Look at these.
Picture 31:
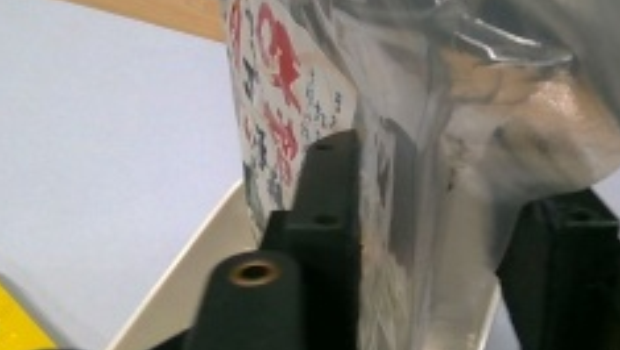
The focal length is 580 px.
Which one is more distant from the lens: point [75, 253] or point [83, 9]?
point [83, 9]
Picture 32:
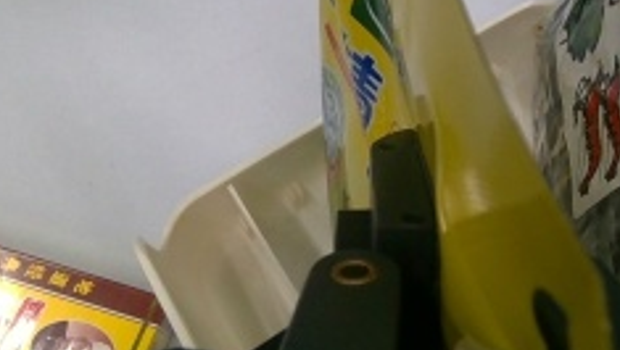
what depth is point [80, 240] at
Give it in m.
0.283
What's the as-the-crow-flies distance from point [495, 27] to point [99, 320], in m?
0.220
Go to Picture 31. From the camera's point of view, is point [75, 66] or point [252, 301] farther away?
point [75, 66]
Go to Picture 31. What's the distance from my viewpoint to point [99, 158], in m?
0.396
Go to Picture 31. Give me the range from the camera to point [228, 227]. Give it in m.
0.298
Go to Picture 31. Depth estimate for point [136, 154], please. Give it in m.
0.396
